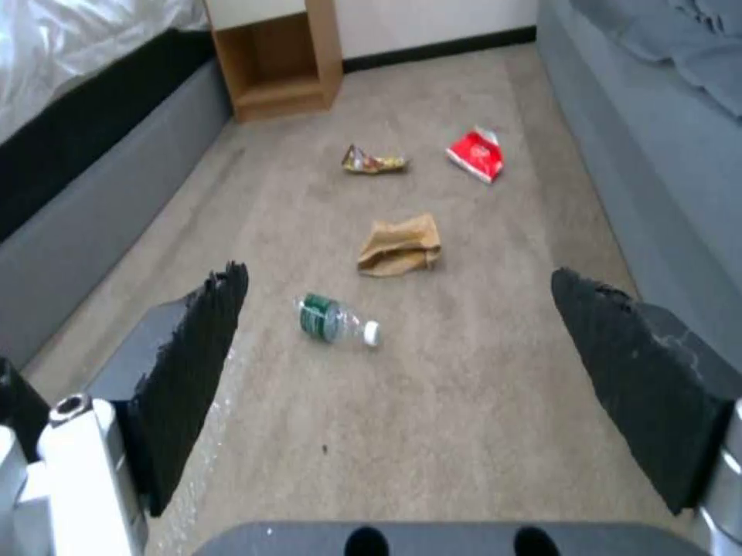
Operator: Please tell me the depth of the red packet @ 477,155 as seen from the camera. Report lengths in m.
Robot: 0.995
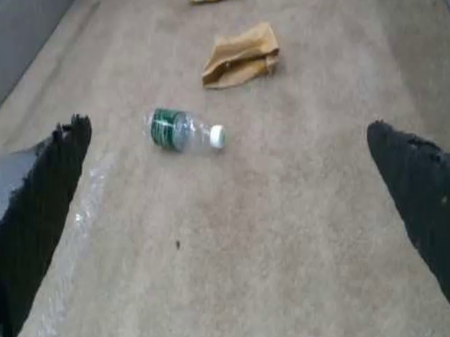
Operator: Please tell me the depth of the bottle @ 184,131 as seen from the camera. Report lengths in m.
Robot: 0.659
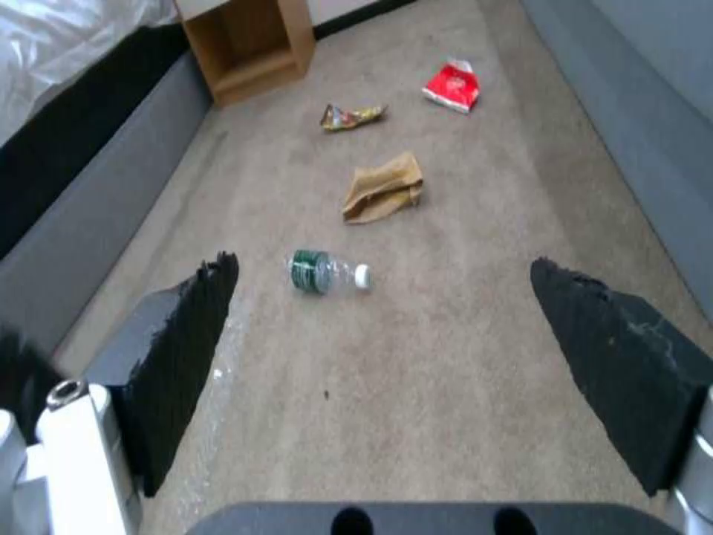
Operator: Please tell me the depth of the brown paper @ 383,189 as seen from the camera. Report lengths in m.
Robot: 0.753
